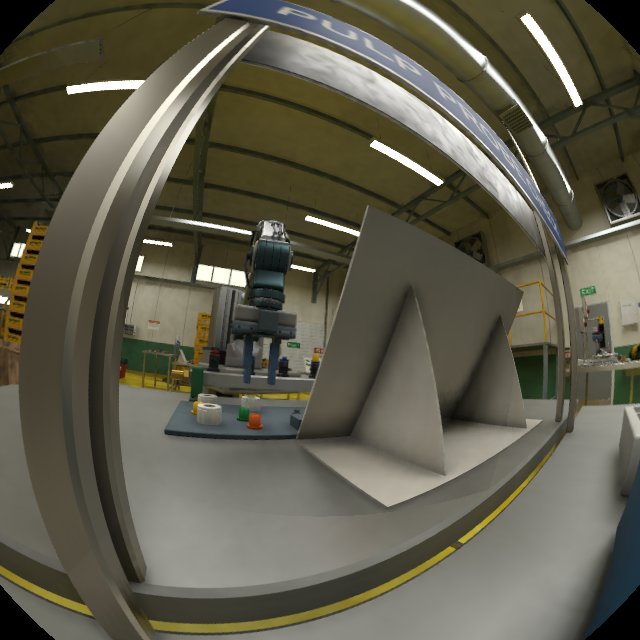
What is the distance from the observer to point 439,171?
4.10 m

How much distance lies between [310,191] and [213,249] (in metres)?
4.74

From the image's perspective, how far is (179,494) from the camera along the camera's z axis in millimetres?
133

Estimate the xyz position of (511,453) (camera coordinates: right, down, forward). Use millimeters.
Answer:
(236, 165, 214)

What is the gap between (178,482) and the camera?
0.15 m

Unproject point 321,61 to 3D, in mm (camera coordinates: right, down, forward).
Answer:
(1, -253, 151)

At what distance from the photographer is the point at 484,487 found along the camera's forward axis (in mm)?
152

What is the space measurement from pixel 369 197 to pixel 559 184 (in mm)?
4145

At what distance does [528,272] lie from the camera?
13.475ft

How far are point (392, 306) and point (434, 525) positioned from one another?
0.745 feet

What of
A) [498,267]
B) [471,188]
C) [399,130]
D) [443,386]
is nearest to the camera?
[443,386]

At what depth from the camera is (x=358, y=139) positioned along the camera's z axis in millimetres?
3641

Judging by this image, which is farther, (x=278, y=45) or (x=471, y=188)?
(x=471, y=188)

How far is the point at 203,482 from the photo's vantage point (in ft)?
0.53

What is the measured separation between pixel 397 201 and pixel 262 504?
20.687ft

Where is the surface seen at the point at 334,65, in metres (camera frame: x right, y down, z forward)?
(0.015, -0.256, 0.158)

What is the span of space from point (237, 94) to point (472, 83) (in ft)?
10.88

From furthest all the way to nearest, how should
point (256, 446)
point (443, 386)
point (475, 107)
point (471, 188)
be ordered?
point (471, 188), point (475, 107), point (443, 386), point (256, 446)

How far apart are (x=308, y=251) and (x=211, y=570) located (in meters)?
5.18

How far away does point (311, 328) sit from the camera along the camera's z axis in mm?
9468

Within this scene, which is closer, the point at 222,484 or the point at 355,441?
the point at 222,484

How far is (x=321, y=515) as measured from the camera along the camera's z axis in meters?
0.14

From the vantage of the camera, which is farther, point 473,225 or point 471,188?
point 473,225
